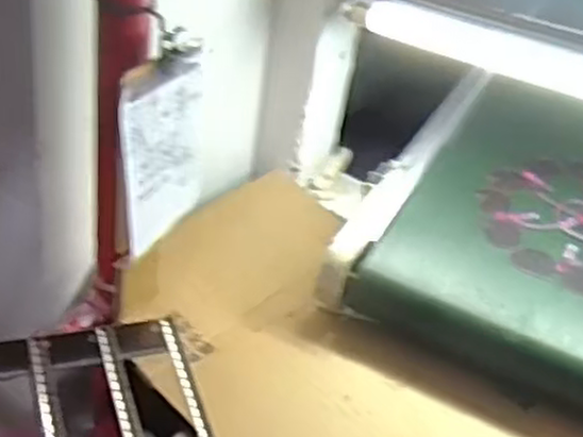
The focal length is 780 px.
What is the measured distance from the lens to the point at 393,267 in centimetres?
103.8

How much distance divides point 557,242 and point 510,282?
0.101m

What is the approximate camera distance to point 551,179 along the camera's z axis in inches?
46.09

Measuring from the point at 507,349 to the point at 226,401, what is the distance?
346 millimetres

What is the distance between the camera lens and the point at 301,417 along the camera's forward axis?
942 mm

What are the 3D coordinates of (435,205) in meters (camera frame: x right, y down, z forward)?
(0.200, -0.018, 1.124)

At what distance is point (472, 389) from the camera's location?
3.242 ft

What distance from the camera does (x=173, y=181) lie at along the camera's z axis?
861 mm

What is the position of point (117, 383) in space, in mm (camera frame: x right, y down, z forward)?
(-184, 174, 816)

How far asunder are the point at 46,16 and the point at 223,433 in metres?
0.497

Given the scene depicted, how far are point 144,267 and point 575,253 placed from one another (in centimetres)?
56.8

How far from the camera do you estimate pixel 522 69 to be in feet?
5.032

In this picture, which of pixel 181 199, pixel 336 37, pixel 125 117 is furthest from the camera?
pixel 336 37

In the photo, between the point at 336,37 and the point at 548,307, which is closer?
the point at 548,307

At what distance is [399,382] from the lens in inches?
39.47

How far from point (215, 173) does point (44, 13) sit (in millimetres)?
502

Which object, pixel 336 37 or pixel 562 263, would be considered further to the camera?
pixel 336 37

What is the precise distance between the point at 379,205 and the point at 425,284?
0.147 metres

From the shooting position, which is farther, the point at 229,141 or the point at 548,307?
the point at 229,141

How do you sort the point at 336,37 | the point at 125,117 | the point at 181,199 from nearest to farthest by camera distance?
the point at 125,117
the point at 181,199
the point at 336,37

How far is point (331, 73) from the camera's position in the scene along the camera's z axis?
1.234m

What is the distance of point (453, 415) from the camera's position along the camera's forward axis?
960 millimetres

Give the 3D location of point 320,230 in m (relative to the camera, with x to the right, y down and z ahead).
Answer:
(0.044, 0.018, 1.225)
